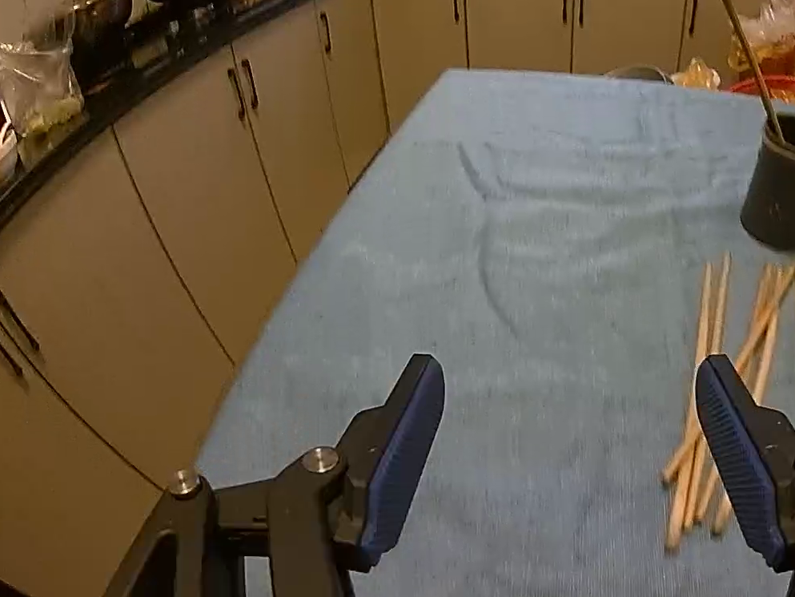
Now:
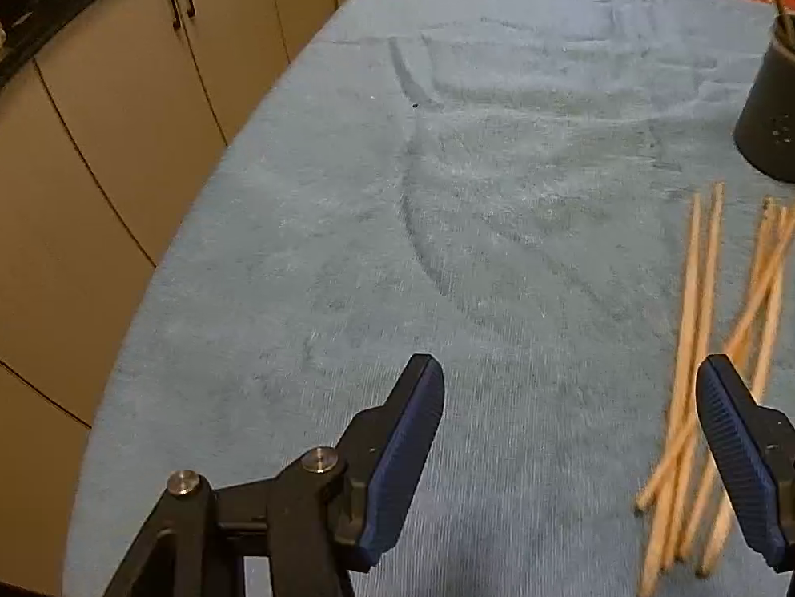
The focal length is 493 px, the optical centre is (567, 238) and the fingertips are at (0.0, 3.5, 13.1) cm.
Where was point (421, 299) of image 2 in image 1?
[499, 342]
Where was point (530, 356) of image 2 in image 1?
[582, 381]
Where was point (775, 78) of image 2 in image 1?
[767, 167]
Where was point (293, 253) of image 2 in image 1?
[394, 308]
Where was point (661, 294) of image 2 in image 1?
[681, 337]
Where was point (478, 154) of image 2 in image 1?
[537, 236]
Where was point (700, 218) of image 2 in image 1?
[712, 278]
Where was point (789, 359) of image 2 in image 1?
[782, 382]
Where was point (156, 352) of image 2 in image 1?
[276, 379]
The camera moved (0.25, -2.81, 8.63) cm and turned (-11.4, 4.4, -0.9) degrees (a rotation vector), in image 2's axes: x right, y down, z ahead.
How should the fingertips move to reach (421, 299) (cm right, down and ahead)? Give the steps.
Same point in image 1: (499, 342)
Lens distortion: small
Without the rotation = (499, 342) rotated by (11.4, -4.4, 0.9) degrees = (461, 242)
Disparity in y = 242 - 299 = -57 px
Pixels from centre = 242 - 238 = 4 px
Depth = (focal length * move down - pixels from centre * move ahead) / disparity = (493 * (-2.81) - 4 * 8.63) / (-57) = (-1385.33 - 34.52) / (-57) = -1419.85 / (-57) = 24.9 cm
Right of the camera: about -7.6 cm
Down from the camera: about 3.2 cm
Offset = (right, down, depth) - fingertips = (-7.6, 3.2, 24.9) - (0.0, 3.5, 13.1) = (-7.6, -0.3, 11.8) cm
Would closing now pinch that exact spot? no
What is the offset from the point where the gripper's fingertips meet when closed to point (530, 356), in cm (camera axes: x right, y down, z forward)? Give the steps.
Same point in image 1: (582, 381)
Lens distortion: small
Without the rotation = (582, 381) rotated by (11.4, -4.4, 0.9) degrees = (543, 279)
Disparity in y = 279 - 356 = -77 px
Pixels from centre = 279 - 238 = 41 px
Depth = (focal length * move down - pixels from centre * move ahead) / disparity = (493 * (-2.81) - 41 * 8.63) / (-77) = (-1385.33 - 353.83) / (-77) = -1739.16 / (-77) = 22.6 cm
Right of the camera = (x - centre x) * depth / focal length = (530 - 567) * 22.6 / 493 = -1.7 cm
Down from the camera = (y - centre y) * depth / focal length = (356 - 238) * 22.6 / 493 = 5.4 cm
Offset = (right, down, depth) - fingertips = (-1.7, 5.4, 22.6) - (0.0, 3.5, 13.1) = (-1.7, 1.9, 9.5) cm
Would closing now pinch that exact spot? no
